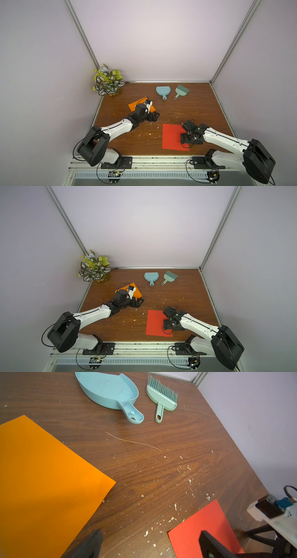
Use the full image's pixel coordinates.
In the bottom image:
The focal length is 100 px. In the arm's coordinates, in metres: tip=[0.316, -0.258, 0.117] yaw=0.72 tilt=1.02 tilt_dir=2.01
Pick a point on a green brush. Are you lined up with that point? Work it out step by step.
Green brush: pixel (162, 396)
Where the gripper would land if it went straight down: (125, 532)
Gap right in the picture ≈ 0.083 m
Gap up in the picture ≈ 0.386 m
Picture right, in the arm's axes = (cos(yaw), sin(yaw)) = (cos(0.72), sin(0.72)) = (0.752, 0.659)
Picture up, in the arm's axes = (-sin(yaw), cos(yaw)) = (-0.659, 0.752)
Move = gap right × picture right + gap up × picture up = 0.083 × (0.752, 0.659) + 0.386 × (-0.659, 0.752) = (-0.192, 0.345) m
Goal = tip + move = (0.316, -0.258) + (-0.192, 0.345) = (0.124, 0.087) m
Length of the move = √((-0.192)² + 0.345²) = 0.395 m
Lined up (within 0.02 m)? 0.395 ≥ 0.02, so no
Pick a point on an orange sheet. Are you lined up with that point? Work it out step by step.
Orange sheet: pixel (40, 476)
Where the gripper would land if it went straight down: (125, 532)
Gap right in the picture ≈ -0.134 m
Gap up in the picture ≈ 0.070 m
Picture right, in the arm's axes = (cos(yaw), sin(yaw)) = (cos(0.72), sin(0.72)) = (0.752, 0.659)
Picture up, in the arm's axes = (-sin(yaw), cos(yaw)) = (-0.659, 0.752)
Move = gap right × picture right + gap up × picture up = -0.134 × (0.752, 0.659) + 0.070 × (-0.659, 0.752) = (-0.147, -0.036) m
Goal = tip + move = (0.316, -0.258) + (-0.147, -0.036) = (0.169, -0.294) m
Length of the move = √((-0.147)² + (-0.036)²) = 0.151 m
Lined up (within 0.02 m)? 0.151 ≥ 0.02, so no
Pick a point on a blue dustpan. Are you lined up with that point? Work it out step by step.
Blue dustpan: pixel (111, 389)
Where the gripper would land if it went straight down: (125, 532)
Gap right in the picture ≈ -0.074 m
Gap up in the picture ≈ 0.313 m
Picture right, in the arm's axes = (cos(yaw), sin(yaw)) = (cos(0.72), sin(0.72)) = (0.752, 0.659)
Picture up, in the arm's axes = (-sin(yaw), cos(yaw)) = (-0.659, 0.752)
Move = gap right × picture right + gap up × picture up = -0.074 × (0.752, 0.659) + 0.313 × (-0.659, 0.752) = (-0.262, 0.187) m
Goal = tip + move = (0.316, -0.258) + (-0.262, 0.187) = (0.054, -0.071) m
Length of the move = √((-0.262)² + 0.187²) = 0.322 m
Lined up (within 0.02 m)? 0.322 ≥ 0.02, so no
